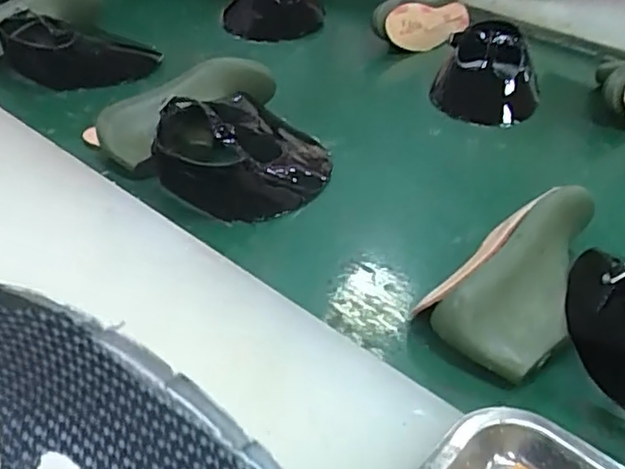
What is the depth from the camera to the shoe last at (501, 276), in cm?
49.7
